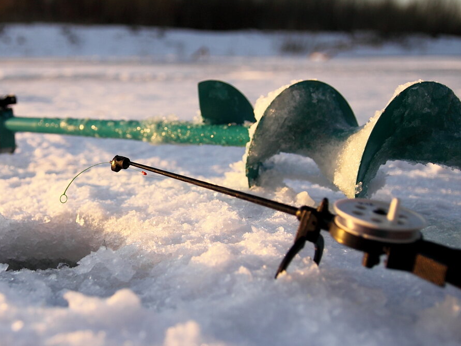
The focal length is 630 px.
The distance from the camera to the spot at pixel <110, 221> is 66.0 centimeters.
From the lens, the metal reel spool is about 47.2 centimeters away.
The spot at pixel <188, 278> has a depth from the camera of 53.9 centimeters.
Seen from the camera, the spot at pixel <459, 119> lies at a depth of 63.2 centimeters.
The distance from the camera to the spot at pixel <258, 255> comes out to 56.5 centimeters.
